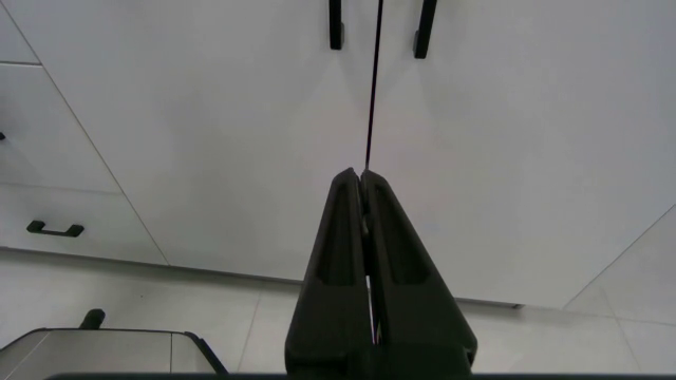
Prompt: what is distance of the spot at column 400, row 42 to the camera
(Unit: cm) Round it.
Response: It's roughly 32 centimetres from the lens.

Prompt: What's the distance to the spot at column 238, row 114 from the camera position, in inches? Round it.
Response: Roughly 16 inches from the viewpoint.

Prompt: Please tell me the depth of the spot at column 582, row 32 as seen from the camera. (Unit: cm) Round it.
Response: Depth: 30 centimetres.

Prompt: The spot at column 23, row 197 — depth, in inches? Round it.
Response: The depth is 24 inches.

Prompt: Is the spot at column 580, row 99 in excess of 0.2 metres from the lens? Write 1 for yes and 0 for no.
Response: 1

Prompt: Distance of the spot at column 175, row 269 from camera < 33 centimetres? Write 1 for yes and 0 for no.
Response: 0

